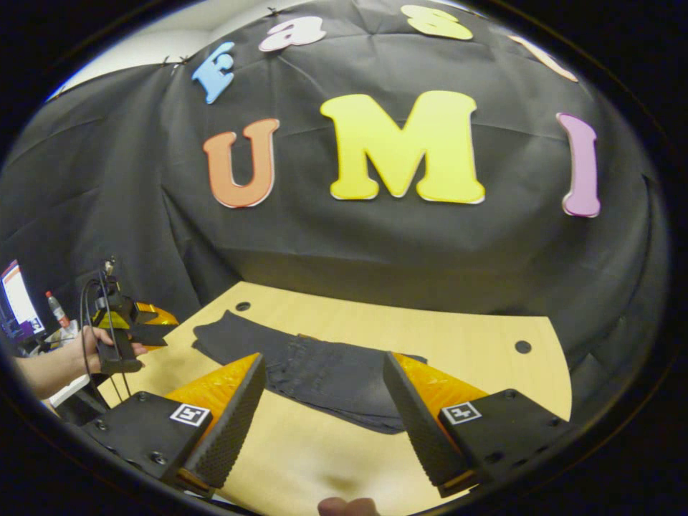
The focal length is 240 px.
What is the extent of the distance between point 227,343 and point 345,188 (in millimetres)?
553

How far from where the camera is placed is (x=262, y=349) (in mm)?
496

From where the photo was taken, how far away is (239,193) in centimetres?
65.5

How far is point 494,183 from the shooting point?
0.42 metres

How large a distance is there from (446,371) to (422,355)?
0.08m

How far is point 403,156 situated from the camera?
475 mm

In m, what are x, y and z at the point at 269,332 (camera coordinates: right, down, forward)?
(-0.197, 0.228, 0.567)

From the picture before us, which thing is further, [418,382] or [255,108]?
[255,108]

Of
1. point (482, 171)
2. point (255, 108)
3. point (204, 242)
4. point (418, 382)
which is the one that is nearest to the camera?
point (418, 382)

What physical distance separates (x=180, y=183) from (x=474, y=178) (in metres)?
1.00

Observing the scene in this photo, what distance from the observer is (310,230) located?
24.52 inches

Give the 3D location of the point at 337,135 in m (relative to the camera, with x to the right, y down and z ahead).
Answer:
(-0.008, -0.348, 0.503)

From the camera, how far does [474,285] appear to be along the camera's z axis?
53.5 cm

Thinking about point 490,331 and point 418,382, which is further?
point 490,331

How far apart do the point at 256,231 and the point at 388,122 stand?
0.52m

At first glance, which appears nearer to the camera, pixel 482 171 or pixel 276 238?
pixel 482 171

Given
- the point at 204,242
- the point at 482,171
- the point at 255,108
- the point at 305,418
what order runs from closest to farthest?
1. the point at 305,418
2. the point at 482,171
3. the point at 255,108
4. the point at 204,242

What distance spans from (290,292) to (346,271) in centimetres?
25.7

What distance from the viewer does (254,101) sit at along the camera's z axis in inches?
20.87

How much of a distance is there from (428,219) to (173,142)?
0.99 metres

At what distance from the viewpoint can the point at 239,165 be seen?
0.62m

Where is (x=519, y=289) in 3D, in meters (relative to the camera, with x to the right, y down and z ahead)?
(0.486, 0.093, 0.491)

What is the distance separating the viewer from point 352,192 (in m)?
0.55
